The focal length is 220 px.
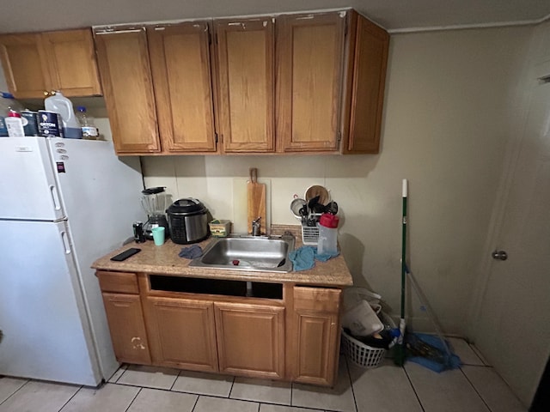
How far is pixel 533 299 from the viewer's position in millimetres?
1312

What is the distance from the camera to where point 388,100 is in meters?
1.52

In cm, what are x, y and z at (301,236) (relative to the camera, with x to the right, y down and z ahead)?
(21, 24, 177)

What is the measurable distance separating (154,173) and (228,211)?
68cm

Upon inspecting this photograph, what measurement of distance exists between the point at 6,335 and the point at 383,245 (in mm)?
2632

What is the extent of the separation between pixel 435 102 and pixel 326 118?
80 cm

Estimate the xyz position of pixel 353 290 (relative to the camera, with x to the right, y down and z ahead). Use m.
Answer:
(0.62, 0.67, 1.77)

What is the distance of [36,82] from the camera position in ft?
4.79

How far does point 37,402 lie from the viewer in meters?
1.38

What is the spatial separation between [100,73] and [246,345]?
1903 millimetres

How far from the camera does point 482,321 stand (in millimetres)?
1689

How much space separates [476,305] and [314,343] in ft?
4.60

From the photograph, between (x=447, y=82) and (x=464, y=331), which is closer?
(x=447, y=82)

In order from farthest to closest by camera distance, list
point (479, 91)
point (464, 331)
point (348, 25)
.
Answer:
1. point (464, 331)
2. point (479, 91)
3. point (348, 25)

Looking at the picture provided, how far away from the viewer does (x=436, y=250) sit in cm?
173

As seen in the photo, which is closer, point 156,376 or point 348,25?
point 348,25

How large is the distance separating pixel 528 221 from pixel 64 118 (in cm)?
297

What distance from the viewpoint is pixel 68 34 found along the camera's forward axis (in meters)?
1.37

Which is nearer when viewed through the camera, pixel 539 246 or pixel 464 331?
pixel 539 246

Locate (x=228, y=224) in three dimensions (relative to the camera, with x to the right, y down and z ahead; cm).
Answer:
(-38, 15, 180)

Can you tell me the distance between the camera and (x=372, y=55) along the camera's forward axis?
1.33 meters

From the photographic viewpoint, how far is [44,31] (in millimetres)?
1386

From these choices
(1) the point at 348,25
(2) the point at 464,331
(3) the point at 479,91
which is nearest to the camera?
(1) the point at 348,25
